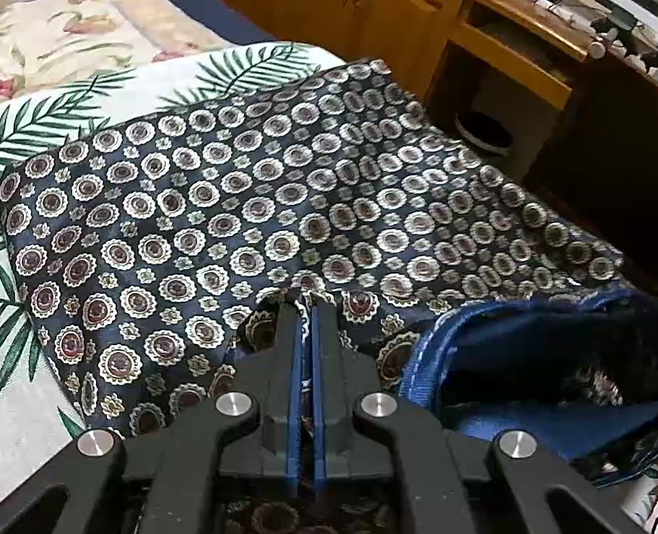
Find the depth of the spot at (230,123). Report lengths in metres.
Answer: 0.24 metres
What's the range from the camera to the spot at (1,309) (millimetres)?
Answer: 163 millimetres
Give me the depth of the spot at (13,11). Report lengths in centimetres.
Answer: 83 centimetres
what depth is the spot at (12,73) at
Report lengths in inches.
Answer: 26 inches
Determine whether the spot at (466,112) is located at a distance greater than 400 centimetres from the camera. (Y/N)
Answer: N
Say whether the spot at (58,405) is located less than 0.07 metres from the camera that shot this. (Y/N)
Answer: N
